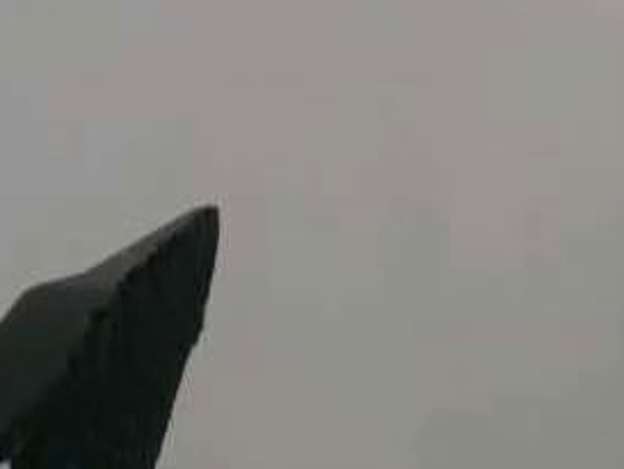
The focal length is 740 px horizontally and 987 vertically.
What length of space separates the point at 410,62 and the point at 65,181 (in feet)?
0.68

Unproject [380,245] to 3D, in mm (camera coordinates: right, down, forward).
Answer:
(43, 5, 443)

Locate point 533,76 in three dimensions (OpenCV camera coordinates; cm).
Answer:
(13.1, -6.9, 41.9)

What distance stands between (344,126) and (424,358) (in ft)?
0.38

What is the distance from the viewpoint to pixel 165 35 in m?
0.44

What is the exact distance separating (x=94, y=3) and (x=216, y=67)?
7.2 cm

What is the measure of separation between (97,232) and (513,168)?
246 millimetres

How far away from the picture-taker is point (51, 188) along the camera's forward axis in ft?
1.52

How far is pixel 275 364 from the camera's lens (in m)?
0.46

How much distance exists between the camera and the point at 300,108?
439 mm

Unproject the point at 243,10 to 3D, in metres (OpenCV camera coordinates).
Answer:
(-0.036, -0.095, 0.436)

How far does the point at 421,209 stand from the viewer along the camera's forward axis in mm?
437

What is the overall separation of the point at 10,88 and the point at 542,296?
32.2cm

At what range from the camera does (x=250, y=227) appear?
0.45 m

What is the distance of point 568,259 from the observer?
0.43 metres

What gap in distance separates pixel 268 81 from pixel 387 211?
89mm

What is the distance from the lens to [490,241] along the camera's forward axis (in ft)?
1.43

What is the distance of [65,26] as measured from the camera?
0.45 m
